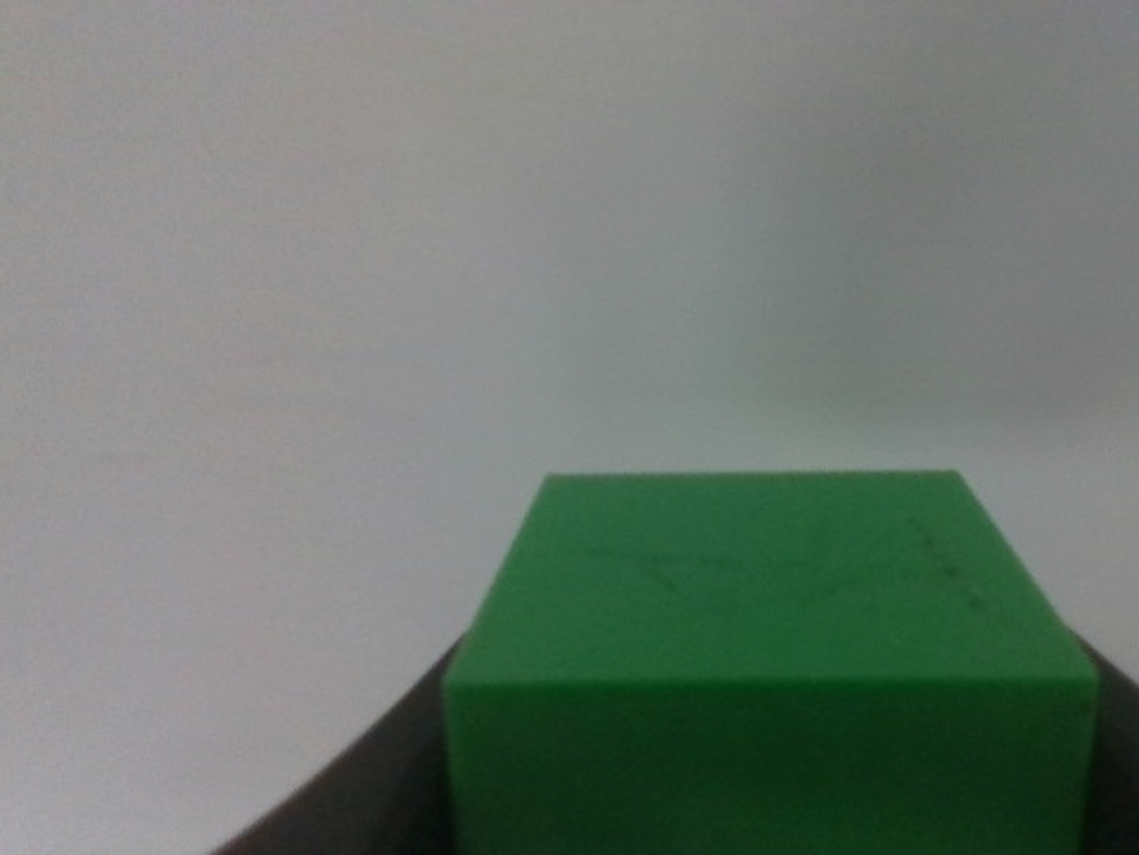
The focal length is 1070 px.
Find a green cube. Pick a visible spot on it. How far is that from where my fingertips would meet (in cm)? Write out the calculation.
Where the fingertips would meet: at (756, 708), depth ≈ 11.9 cm
Green cube: at (772, 668), depth ≈ 8.6 cm
Forward = object depth - fingertip depth = 8.6 - 11.9 = -3.3 cm
Right of the fingertips ≈ 0.0 cm
Down from the fingertips ≈ -1.2 cm
Distance = √(forward² + right² + down²) = √((-3.3)² + 0.0² + (-1.2)²) = 3.5 cm
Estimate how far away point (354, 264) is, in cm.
16.8
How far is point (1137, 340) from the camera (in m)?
0.172
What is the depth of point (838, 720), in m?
0.085
